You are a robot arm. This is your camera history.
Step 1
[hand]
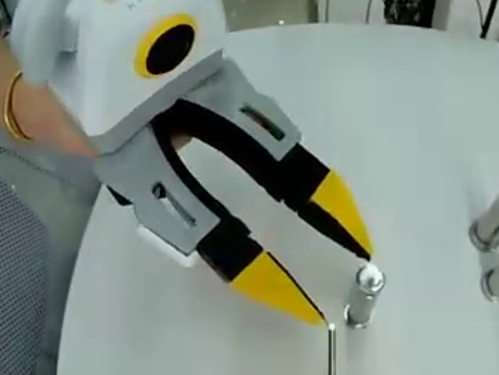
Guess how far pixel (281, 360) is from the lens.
Its depth is about 16.5 cm.
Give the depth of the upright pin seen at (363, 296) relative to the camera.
It's about 12.7 cm away.
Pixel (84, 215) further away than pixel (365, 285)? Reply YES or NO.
YES.
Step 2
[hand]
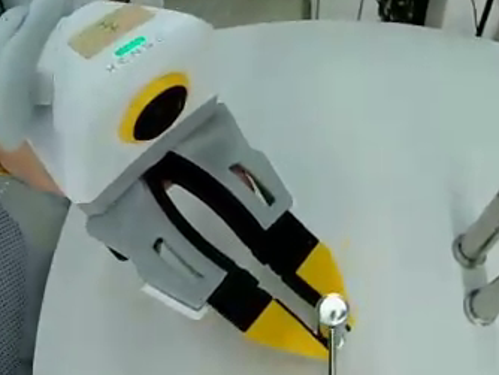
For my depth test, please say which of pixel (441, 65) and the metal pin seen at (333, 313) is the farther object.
Pixel (441, 65) lies farther out.
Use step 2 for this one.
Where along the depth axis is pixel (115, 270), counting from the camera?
21.8 cm.
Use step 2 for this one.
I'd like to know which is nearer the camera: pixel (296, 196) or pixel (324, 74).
That would be pixel (296, 196).
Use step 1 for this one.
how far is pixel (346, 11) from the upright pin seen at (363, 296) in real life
Estimated: 166.9 cm.
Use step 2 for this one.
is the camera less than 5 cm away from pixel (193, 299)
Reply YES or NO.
NO.
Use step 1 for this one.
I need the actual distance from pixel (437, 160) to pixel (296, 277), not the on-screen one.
approx 15.7 cm
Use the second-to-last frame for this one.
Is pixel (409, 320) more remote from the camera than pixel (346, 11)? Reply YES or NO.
NO.
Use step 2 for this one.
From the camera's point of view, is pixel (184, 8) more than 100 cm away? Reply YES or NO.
YES.
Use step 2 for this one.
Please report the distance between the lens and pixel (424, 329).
Roughly 15.0 cm from the viewpoint.
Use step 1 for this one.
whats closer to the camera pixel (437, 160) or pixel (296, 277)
It's pixel (296, 277).
